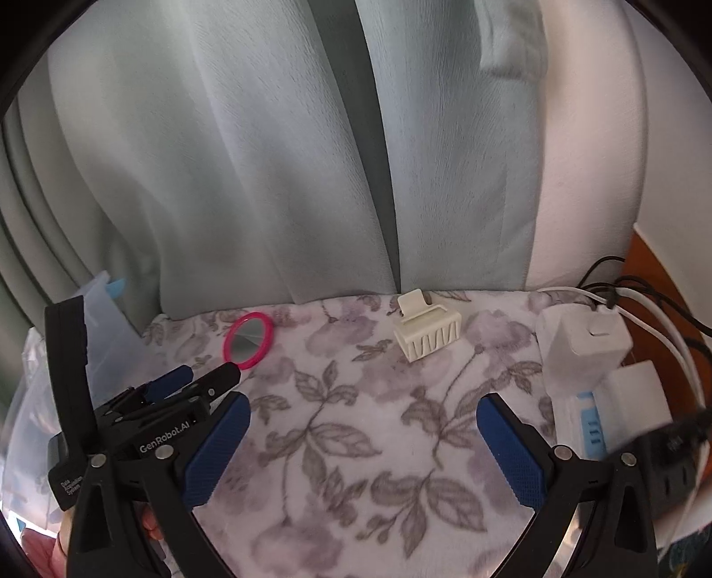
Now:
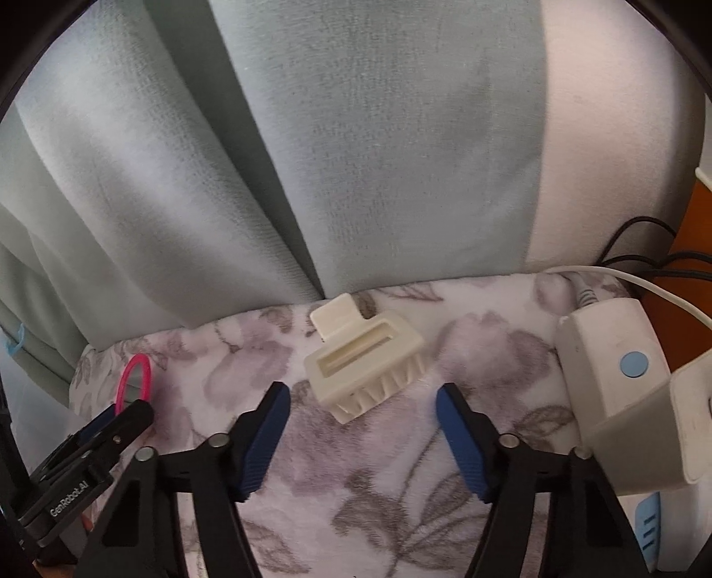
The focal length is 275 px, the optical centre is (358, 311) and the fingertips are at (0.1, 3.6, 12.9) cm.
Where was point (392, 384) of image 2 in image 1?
[441, 340]
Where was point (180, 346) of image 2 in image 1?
[287, 315]
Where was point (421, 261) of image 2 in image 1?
[460, 277]
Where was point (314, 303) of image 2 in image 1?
[395, 294]
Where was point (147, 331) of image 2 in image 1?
[247, 305]
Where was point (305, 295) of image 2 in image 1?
[390, 289]
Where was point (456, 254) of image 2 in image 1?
[481, 275]
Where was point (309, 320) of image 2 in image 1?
[393, 303]
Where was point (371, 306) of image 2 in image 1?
[429, 300]
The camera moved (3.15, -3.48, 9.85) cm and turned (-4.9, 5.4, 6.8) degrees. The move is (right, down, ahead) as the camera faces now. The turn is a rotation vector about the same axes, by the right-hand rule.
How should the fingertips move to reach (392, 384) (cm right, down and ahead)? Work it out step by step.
Same point in image 1: (441, 340)
Lens distortion: small
Without the rotation = (441, 340) rotated by (4.9, -5.4, -6.8) degrees = (415, 308)
Parallax in y = 308 − 384 = -76 px
Pixels from centre = 308 − 311 = -3 px
Depth = (focal length × move down − pixels from centre × move ahead) / parallax = (275 × (-3.48) − (-3) × 9.85) / (-76) = (-957 − (-29.55)) / (-76) = -927.45 / (-76) = 12.2 cm
Right of the camera = (x − centre x) × depth / focal length = (392 − 358) × 12.2 / 275 = 1.5 cm
Down from the camera = (y − centre y) × depth / focal length = (384 − 311) × 12.2 / 275 = 3.2 cm
From the fingertips = (right, down, depth) − fingertips = (1.5, 3.2, 12.2) − (0.1, 3.6, 12.9) = (1.4, -0.4, -0.7) cm
If I closed now, would that point be between the fingertips? yes
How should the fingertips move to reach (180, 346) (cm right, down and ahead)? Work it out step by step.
Same point in image 1: (287, 315)
Lens distortion: too large to triangulate
Depth ≈ 17.4 cm
Right of the camera ≈ -13.4 cm
Down from the camera ≈ 2.6 cm
From the fingertips = (right, down, depth) − fingertips = (-13.4, 2.6, 17.4) − (0.1, 3.6, 12.9) = (-13.5, -1.0, 4.5) cm
If I closed now, would that point be between the fingertips? no
